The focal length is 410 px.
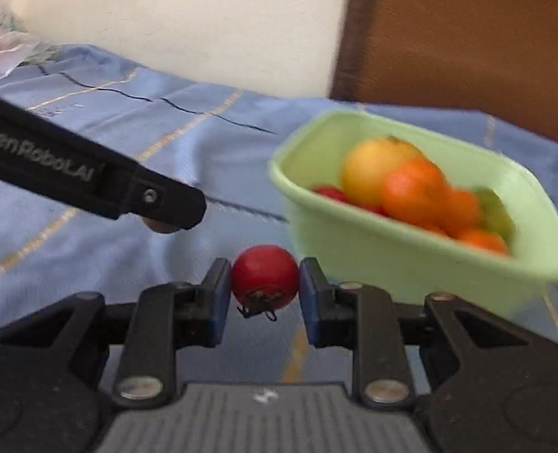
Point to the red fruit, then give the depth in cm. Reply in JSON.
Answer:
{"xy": [264, 277], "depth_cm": 13.5}

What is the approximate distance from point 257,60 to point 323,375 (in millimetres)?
401

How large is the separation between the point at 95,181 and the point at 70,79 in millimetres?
427

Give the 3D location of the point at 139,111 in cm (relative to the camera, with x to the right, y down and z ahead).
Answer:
(-14.0, -11.3, 39.0)

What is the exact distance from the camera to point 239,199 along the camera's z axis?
27.6 centimetres

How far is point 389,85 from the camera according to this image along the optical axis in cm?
42.8

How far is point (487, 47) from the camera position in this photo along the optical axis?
37.7 centimetres

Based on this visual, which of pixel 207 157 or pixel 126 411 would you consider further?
pixel 207 157

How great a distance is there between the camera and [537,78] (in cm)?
37.9

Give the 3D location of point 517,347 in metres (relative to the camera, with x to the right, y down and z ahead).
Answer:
(0.043, 0.023, 0.066)

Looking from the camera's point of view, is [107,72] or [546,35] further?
[107,72]

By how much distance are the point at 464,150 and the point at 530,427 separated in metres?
0.28

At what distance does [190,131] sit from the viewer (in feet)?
1.19

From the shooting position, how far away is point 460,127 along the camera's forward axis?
417 mm

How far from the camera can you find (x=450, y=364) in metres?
0.07

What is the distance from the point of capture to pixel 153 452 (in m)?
0.05

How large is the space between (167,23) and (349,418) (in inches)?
20.69

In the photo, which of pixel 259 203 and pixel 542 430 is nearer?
pixel 542 430
